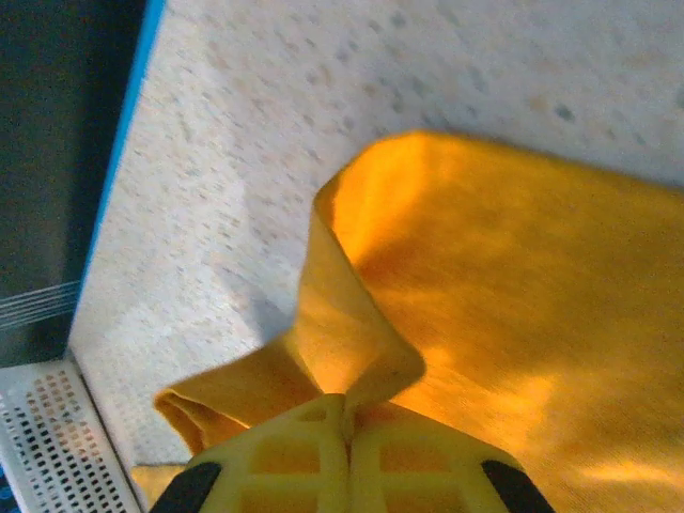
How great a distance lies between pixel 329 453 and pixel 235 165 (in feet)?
0.371

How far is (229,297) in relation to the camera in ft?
0.610

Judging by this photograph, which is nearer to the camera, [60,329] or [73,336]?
[73,336]

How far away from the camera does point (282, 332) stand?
0.525 ft

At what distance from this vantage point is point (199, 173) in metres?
0.171

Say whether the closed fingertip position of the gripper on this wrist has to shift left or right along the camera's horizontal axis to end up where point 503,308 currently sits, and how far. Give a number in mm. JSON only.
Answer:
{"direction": "right", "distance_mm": 34}

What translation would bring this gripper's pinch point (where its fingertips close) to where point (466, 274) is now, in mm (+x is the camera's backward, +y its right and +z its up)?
(-3, 27, 32)

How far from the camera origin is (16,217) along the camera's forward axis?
0.285 m

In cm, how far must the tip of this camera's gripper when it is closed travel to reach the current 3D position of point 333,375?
1.8

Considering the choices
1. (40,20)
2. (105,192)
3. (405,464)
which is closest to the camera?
(405,464)

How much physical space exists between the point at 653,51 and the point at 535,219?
3.1cm

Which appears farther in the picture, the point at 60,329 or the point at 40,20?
the point at 60,329

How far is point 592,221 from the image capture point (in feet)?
0.244

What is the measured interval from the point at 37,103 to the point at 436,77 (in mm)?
209

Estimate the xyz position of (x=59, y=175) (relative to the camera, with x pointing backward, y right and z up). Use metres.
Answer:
(-0.264, -0.182, 0.054)

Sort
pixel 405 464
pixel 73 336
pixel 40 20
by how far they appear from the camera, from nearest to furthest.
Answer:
pixel 405 464, pixel 40 20, pixel 73 336

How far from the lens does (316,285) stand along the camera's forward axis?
0.360 ft

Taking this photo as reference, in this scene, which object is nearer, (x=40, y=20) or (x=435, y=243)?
(x=435, y=243)

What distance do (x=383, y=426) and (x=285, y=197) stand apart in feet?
0.274

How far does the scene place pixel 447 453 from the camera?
0.066 m

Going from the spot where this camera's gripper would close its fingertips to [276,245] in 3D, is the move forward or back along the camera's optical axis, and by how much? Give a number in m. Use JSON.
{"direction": "forward", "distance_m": 0.055}

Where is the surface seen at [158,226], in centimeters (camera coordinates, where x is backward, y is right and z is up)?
(-21.8, -9.7, 1.8)

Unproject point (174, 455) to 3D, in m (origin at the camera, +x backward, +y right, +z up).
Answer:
(-0.346, -0.141, -0.163)

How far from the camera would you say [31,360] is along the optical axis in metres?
0.575

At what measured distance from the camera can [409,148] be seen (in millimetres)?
94

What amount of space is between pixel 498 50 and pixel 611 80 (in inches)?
0.81

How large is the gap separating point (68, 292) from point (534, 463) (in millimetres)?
506
